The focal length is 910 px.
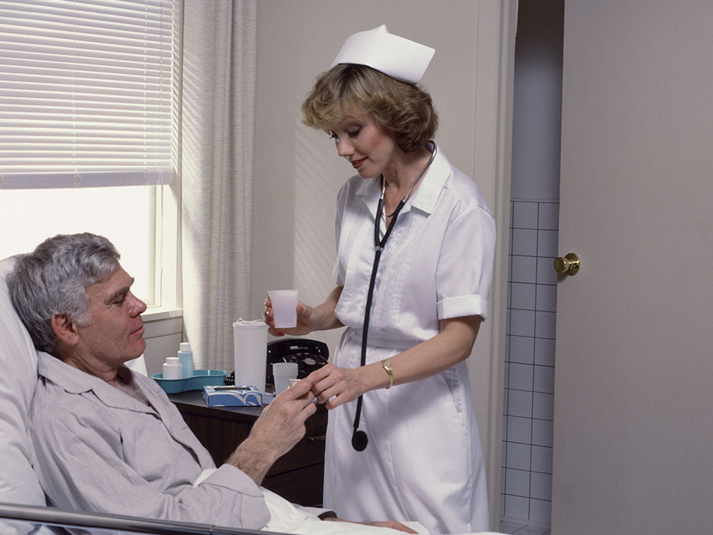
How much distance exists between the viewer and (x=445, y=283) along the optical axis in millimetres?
1854

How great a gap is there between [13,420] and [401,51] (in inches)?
41.3

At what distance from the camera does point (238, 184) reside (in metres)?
3.32

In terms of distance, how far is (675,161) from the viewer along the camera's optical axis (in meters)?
2.92

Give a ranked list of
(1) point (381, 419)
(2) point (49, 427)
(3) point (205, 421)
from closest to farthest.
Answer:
1. (2) point (49, 427)
2. (1) point (381, 419)
3. (3) point (205, 421)

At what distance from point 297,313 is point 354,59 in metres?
0.60

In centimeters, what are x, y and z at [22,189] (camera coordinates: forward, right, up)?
(275, -103, 24)

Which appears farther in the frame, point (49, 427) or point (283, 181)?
point (283, 181)

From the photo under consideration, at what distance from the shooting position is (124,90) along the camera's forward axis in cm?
305

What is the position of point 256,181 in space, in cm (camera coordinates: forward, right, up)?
(348, -39, 33)

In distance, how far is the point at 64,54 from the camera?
2.82 metres

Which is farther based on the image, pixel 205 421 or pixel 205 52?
pixel 205 52

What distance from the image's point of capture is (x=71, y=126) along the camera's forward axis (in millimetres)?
2871

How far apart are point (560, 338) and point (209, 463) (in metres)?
1.73

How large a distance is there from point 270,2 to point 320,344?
1334mm

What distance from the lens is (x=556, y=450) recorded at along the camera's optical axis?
10.7ft

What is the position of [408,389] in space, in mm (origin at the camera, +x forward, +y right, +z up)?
(1921, 108, -258)

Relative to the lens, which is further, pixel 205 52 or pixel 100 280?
pixel 205 52

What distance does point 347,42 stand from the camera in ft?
6.57

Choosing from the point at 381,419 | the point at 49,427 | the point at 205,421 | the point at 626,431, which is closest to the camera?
the point at 49,427

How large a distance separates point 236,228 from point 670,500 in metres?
1.74

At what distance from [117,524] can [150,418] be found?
671mm

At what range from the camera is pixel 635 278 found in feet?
9.90
